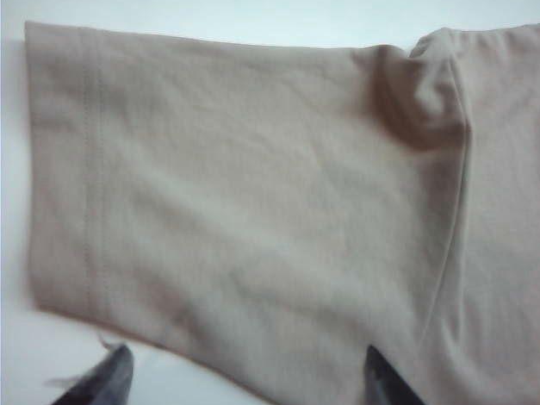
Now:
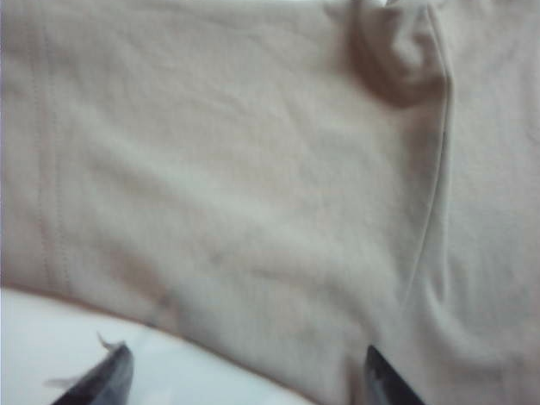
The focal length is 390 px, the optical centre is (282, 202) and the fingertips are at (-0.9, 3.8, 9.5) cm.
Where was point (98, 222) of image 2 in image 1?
[138, 252]
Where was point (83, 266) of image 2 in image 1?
[122, 295]
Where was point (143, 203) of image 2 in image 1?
[179, 236]
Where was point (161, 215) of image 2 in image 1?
[195, 248]
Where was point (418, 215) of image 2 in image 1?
[436, 256]
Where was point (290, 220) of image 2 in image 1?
[312, 254]
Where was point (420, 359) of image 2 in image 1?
[435, 398]
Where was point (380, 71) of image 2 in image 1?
[402, 116]
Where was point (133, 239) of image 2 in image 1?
[169, 270]
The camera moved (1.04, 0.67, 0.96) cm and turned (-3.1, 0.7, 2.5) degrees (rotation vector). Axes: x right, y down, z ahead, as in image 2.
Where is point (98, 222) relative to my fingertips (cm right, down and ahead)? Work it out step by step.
Match in image 1: (138, 252)
Lens distortion: small
Corrected for the turn = (138, 252) rotated by (3.1, -0.7, -2.5) degrees = (135, 237)
Parallax in x = 135 - 98 = 37 px
Pixels from centre = 135 - 282 = -147 px
Depth = (focal length * move right - pixels from centre * move ahead) / parallax = (390 * 1.04 - (-147) * 0.96) / 37 = (405.6 - (-141.12)) / 37 = 546.72 / 37 = 14.8 cm
Right of the camera = (x - centre x) * depth / focal length = (98 - 282) * 14.8 / 390 = -7.0 cm
Down from the camera = (y - centre y) * depth / focal length = (222 - 202) * 14.8 / 390 = 0.8 cm
From the fingertips = (right, down, depth) - fingertips = (-7.0, 0.8, 14.8) - (-0.9, 3.8, 9.5) = (-6.1, -3.0, 5.3) cm
Would closing now pinch that exact spot? no
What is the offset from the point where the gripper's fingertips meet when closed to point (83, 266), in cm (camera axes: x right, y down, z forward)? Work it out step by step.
Match in image 1: (122, 295)
Lens distortion: small
Corrected for the turn = (122, 295) rotated by (3.1, -0.7, -2.5) degrees = (122, 280)
Parallax in x = 122 - 83 = 39 px
Pixels from centre = 122 - 282 = -160 px
Depth = (focal length * move right - pixels from centre * move ahead) / parallax = (390 * 1.04 - (-160) * 0.96) / 39 = (405.6 - (-153.6)) / 39 = 559.2 / 39 = 14.3 cm
Right of the camera = (x - centre x) * depth / focal length = (83 - 282) * 14.3 / 390 = -7.3 cm
Down from the camera = (y - centre y) * depth / focal length = (266 - 202) * 14.3 / 390 = 2.3 cm
From the fingertips = (right, down, depth) - fingertips = (-7.3, 2.3, 14.3) - (-0.9, 3.8, 9.5) = (-6.4, -1.5, 4.8) cm
Would closing now pinch that exact spot? no
